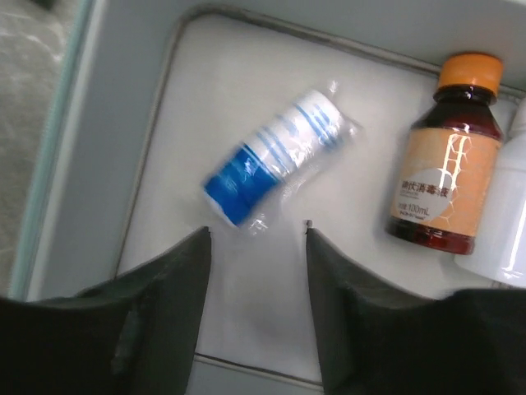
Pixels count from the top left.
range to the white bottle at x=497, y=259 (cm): 16.2
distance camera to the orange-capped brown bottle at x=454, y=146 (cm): 15.5
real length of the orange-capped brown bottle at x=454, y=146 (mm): 100
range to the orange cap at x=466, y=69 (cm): 16.2
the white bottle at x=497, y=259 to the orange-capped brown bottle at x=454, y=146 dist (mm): 63
